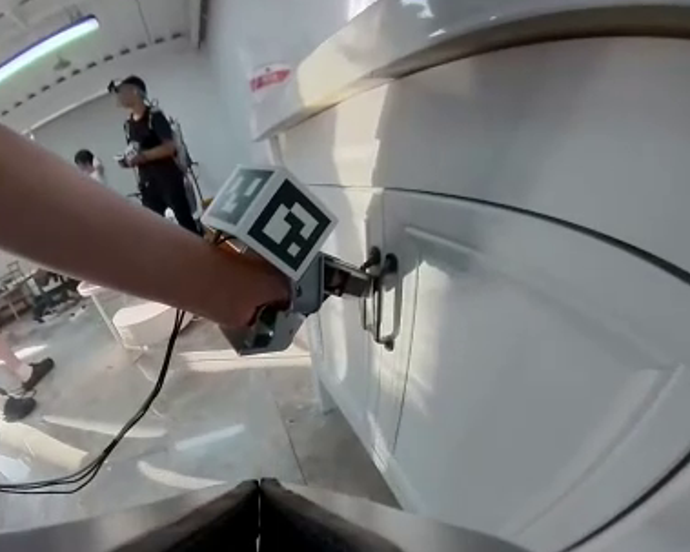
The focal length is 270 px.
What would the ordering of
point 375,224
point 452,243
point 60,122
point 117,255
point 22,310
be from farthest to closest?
1. point 60,122
2. point 22,310
3. point 375,224
4. point 452,243
5. point 117,255

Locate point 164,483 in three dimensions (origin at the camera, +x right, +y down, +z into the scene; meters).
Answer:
(-0.499, 0.595, 0.530)

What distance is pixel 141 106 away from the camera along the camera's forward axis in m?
1.684

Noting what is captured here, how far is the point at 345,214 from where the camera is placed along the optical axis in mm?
366

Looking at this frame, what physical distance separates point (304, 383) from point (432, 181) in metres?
0.868

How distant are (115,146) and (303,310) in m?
4.809

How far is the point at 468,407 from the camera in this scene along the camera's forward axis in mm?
243

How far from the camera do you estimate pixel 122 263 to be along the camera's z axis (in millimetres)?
145

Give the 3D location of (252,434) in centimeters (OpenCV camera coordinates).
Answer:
(-27.0, 48.8, 72.1)

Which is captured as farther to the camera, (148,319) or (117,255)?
(148,319)

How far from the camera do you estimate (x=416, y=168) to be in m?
0.233

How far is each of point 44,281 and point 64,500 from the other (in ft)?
10.505

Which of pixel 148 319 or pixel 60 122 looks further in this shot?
pixel 60 122

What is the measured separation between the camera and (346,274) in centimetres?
28.3

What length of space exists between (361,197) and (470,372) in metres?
0.210

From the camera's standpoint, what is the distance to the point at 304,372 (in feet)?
3.229

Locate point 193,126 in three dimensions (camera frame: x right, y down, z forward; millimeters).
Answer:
(-1922, -2189, 3368)

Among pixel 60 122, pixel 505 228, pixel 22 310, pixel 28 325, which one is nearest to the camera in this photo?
pixel 505 228

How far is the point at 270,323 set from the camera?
0.816 feet

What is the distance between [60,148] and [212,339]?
4450 mm

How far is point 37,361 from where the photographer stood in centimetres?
113.1

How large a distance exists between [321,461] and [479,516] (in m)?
0.533

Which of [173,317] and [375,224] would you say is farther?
[173,317]
